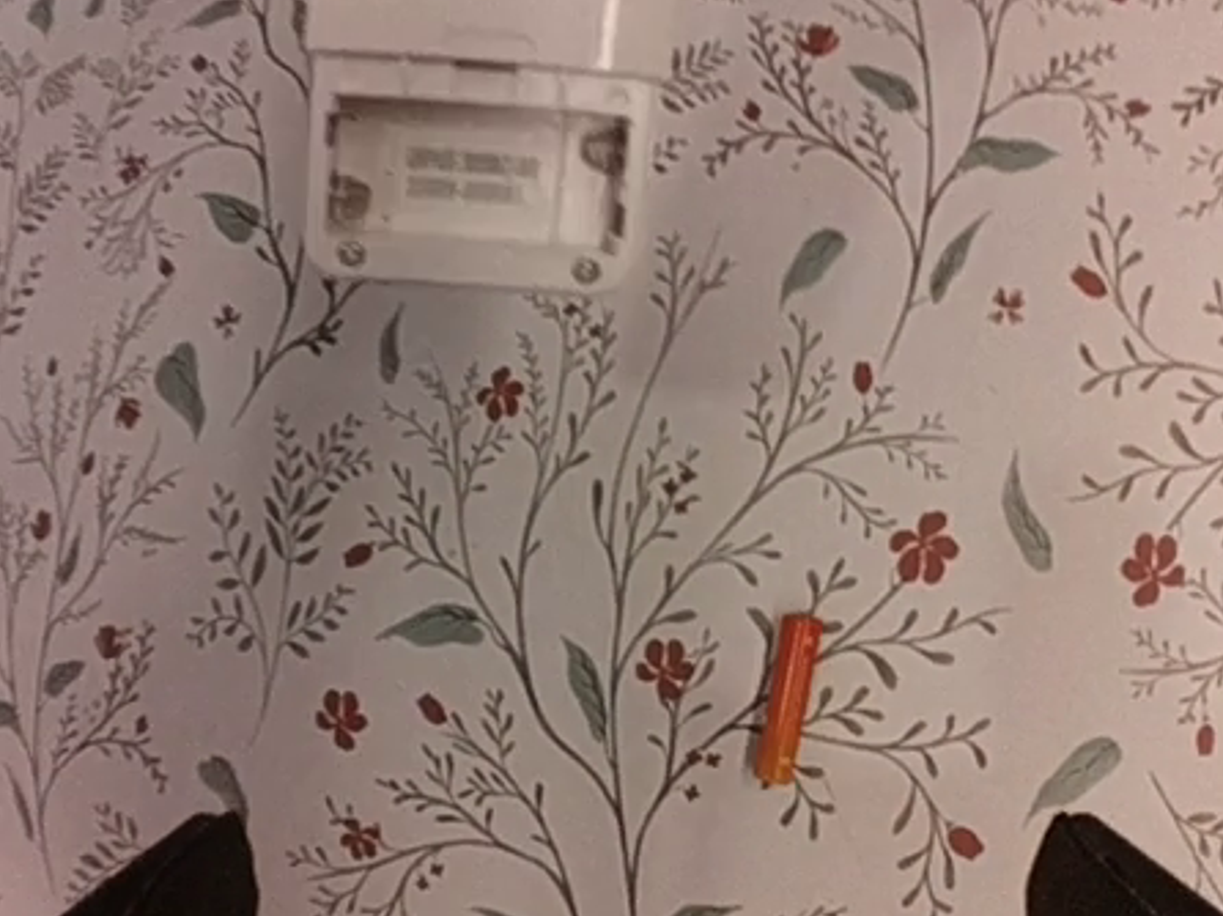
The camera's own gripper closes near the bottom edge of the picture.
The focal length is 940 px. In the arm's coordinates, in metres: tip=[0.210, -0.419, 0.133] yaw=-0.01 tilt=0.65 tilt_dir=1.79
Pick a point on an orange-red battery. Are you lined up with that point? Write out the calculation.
Orange-red battery: at (791, 689)
Where the gripper would land if it went straight down: (737, 712)
Gap right in the image ≈ 0.014 m
Gap up in the image ≈ 0.007 m
Image right, in the arm's axes = (cos(yaw), sin(yaw)) = (cos(-0.01), sin(-0.01)) = (1.000, -0.010)
Image up, in the arm's axes = (-sin(yaw), cos(yaw)) = (0.010, 1.000)
Move = gap right × image right + gap up × image up = 0.014 × (1.000, -0.010) + 0.007 × (0.010, 1.000) = (0.014, 0.007) m
New position = tip + move = (0.210, -0.419) + (0.014, 0.007) = (0.224, -0.412) m
Length of the move = √(0.014² + 0.007²) = 0.016 m
Lined up (within 0.02 m)? 0.016 < 0.02, so yes
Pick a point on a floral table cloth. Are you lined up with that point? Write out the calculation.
Floral table cloth: at (163, 525)
Where the gripper would land if it went straight down: (737, 712)
Gap right in the image ≈ -0.183 m
Gap up in the image ≈ 0.048 m
Image right, in the arm's axes = (cos(yaw), sin(yaw)) = (cos(-0.01), sin(-0.01)) = (1.000, -0.010)
Image up, in the arm's axes = (-sin(yaw), cos(yaw)) = (0.010, 1.000)
Move = gap right × image right + gap up × image up = -0.183 × (1.000, -0.010) + 0.048 × (0.010, 1.000) = (-0.183, 0.050) m
New position = tip + move = (0.210, -0.419) + (-0.183, 0.050) = (0.027, -0.369) m
Length of the move = √((-0.183)² + 0.050²) = 0.190 m
Lined up (within 0.02 m)? 0.190 ≥ 0.02, so no
